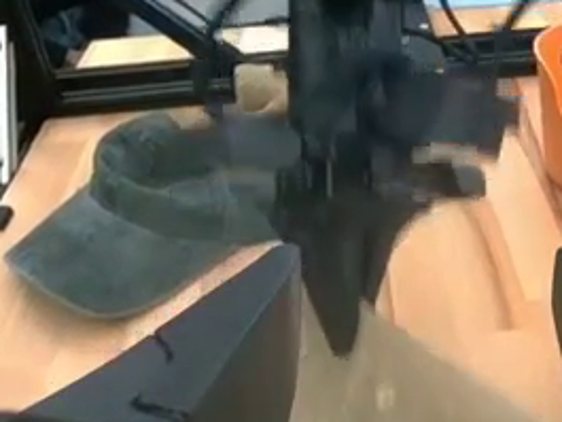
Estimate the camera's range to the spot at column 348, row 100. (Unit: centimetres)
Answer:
30.7 cm.
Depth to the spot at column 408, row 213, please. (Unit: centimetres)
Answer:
33.5 cm.
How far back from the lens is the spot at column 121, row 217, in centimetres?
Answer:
53.9 cm.
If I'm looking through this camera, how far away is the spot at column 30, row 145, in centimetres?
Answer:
71.9 cm.
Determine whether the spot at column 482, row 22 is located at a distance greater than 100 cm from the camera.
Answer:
No.
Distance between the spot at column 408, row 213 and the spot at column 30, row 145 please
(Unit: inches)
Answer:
19.6 in.
